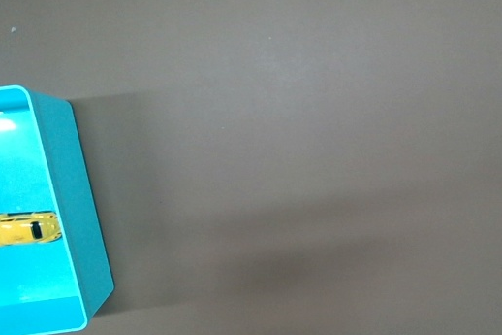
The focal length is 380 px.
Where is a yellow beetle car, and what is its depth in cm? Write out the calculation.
Pixel: (14, 227)
Edges: (25, 213), (27, 243)
Size in the image = sqrt((27 - 25)**2 + (243 - 213)**2) = 30 px
Physical size ~ 4.4 cm
Depth = focal length * physical size / size in the image = 380 * 4.4 / 30 = 55.7 cm
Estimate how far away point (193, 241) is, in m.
0.59
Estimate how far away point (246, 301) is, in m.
0.61
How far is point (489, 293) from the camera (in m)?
0.62
